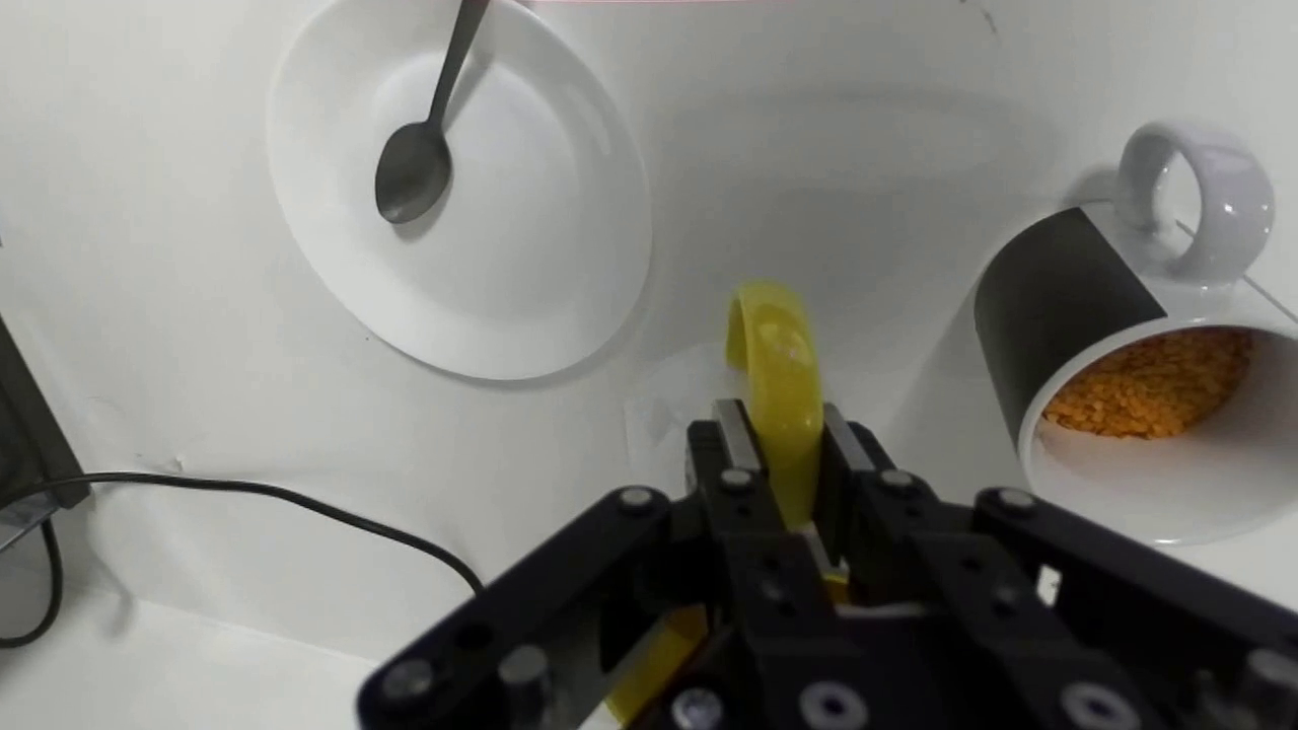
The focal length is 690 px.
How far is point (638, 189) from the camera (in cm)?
30.1
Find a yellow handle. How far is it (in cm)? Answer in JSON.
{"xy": [768, 336], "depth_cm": 16.3}
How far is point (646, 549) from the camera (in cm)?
11.4
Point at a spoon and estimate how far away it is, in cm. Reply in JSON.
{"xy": [412, 178], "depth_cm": 31.9}
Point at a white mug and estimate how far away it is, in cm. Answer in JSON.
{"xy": [1101, 280], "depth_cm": 22.6}
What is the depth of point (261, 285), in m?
0.394
